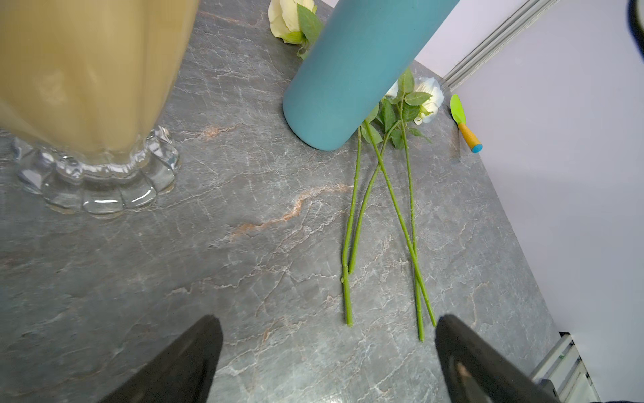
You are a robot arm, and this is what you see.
1. Robot, how far are your fingertips from the teal vase at pixel (374, 35) (metres)?
0.207 m
